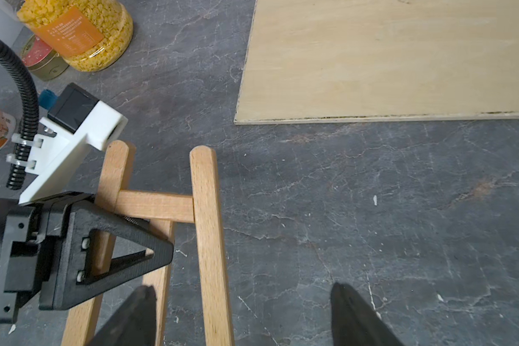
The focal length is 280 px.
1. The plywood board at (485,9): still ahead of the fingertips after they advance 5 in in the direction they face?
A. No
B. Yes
B. Yes
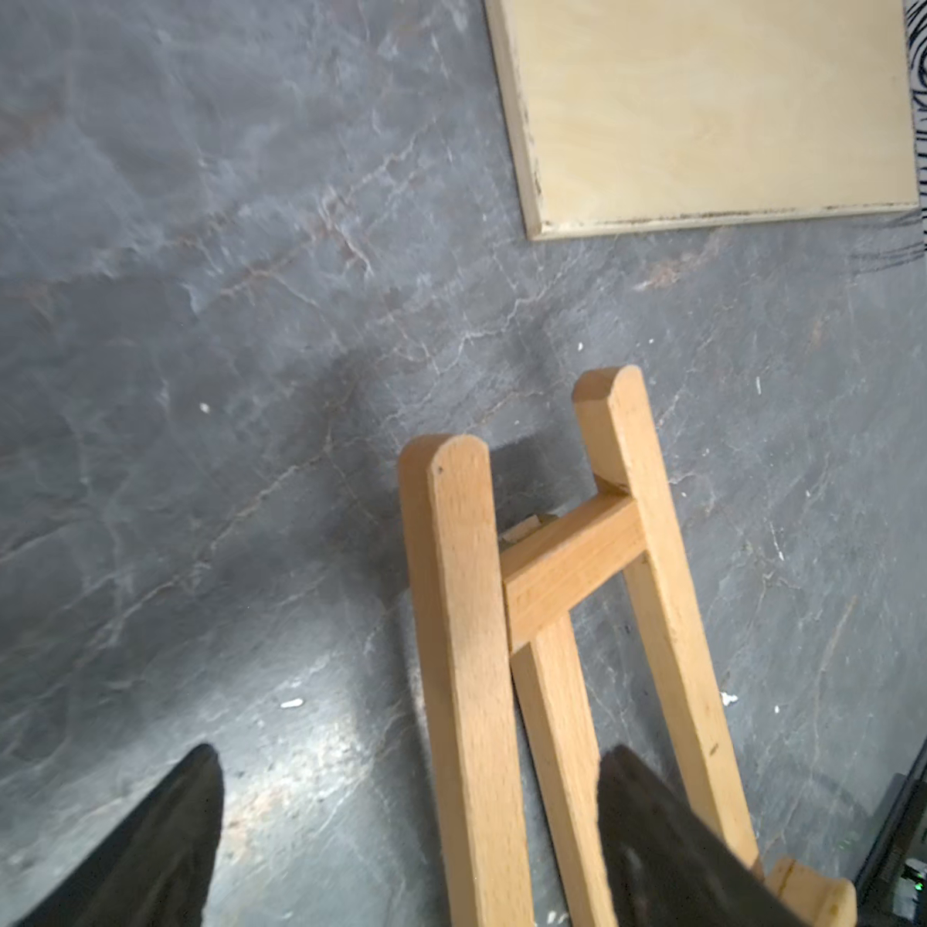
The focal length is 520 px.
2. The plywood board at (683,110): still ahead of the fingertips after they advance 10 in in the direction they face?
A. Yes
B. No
B. No
